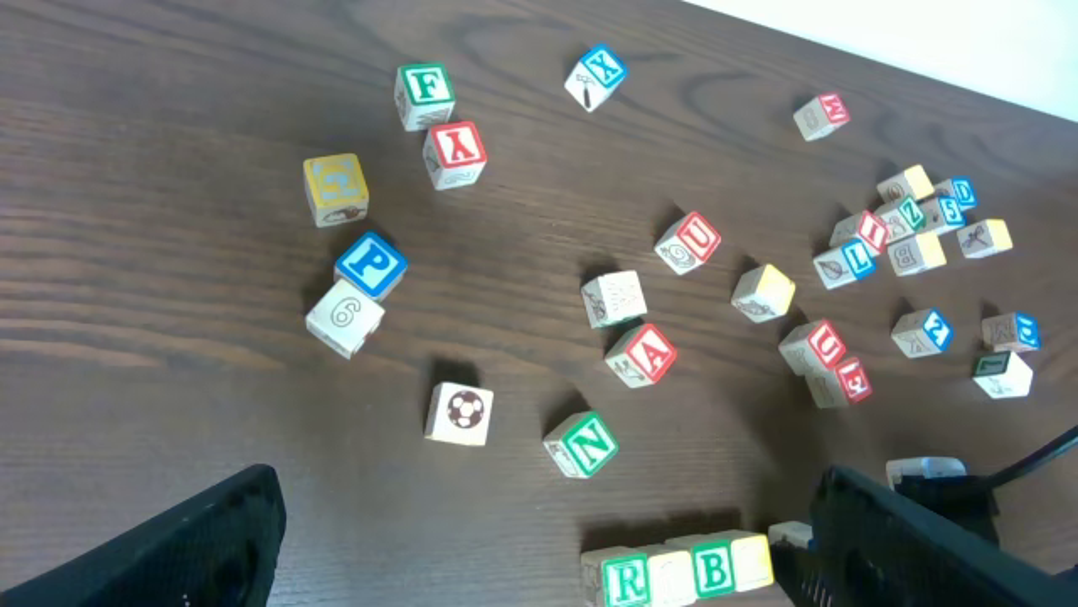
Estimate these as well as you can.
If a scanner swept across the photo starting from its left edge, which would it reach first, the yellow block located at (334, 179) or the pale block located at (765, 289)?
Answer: the yellow block
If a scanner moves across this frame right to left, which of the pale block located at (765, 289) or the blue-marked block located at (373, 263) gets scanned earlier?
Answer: the pale block
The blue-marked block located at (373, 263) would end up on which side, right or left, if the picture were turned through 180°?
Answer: right
